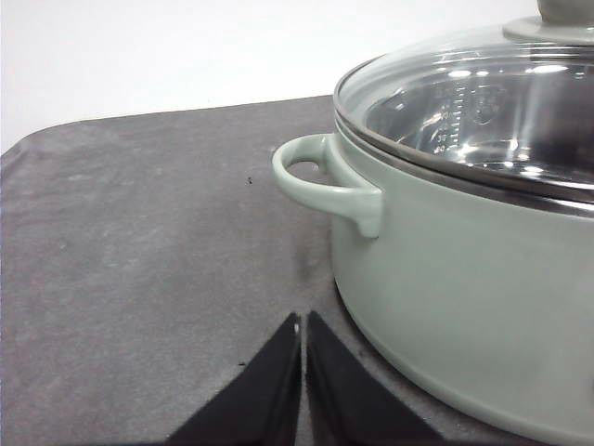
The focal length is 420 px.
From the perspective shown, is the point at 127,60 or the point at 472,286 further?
the point at 127,60

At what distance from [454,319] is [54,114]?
0.73 metres

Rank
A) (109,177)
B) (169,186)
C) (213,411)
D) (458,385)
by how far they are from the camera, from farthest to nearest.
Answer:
(109,177)
(169,186)
(458,385)
(213,411)

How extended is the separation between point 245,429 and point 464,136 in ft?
1.02

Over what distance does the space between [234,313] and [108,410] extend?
94mm

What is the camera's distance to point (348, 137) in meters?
0.20

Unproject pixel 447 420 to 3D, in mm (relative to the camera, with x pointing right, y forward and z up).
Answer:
(72, 219, -102)

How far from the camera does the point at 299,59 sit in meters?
0.69

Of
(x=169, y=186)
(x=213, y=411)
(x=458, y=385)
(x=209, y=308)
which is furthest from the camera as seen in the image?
(x=169, y=186)

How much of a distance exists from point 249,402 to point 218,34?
678 millimetres

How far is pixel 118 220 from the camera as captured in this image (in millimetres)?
421

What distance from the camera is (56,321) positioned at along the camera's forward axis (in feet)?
1.00

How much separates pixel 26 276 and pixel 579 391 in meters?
0.39

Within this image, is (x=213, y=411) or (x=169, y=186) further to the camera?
(x=169, y=186)

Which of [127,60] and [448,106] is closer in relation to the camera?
[448,106]

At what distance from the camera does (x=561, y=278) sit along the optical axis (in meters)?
0.14

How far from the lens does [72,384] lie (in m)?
0.26

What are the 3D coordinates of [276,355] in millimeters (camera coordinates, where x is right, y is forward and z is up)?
(-8, 99, -31)

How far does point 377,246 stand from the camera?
0.19 m

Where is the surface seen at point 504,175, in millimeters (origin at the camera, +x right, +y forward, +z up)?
(63, 136, 15)

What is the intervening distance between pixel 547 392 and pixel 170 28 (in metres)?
0.67

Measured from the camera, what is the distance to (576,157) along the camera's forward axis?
1.067ft

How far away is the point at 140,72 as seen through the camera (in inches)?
26.51
